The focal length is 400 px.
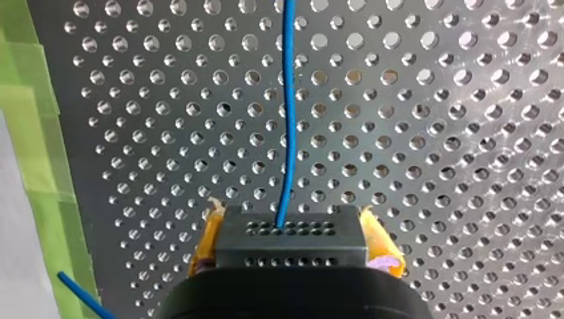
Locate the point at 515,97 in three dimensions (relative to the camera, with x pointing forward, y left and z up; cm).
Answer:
(22.9, -13.2, 4.2)

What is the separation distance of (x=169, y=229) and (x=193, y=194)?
0.039 metres

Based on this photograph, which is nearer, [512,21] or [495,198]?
[512,21]

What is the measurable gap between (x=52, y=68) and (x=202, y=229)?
0.146 metres

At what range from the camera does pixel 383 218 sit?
0.274m

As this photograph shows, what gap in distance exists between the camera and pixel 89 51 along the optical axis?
249mm

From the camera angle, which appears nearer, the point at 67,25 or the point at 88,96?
the point at 67,25

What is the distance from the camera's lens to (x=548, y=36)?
21.2cm

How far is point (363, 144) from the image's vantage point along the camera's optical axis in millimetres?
252

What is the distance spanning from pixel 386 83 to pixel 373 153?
0.147 ft

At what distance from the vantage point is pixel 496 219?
0.864ft

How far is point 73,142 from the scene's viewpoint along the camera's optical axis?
0.917 ft

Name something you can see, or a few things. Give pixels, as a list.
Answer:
- blue cable (290, 121)
- black connector (293, 243)

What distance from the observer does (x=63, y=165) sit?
0.289m

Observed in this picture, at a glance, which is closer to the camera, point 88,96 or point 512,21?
point 512,21

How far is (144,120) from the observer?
0.265 m

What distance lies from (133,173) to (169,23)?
0.359 ft

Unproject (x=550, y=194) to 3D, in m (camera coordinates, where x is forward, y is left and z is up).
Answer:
(0.251, -0.166, -0.015)
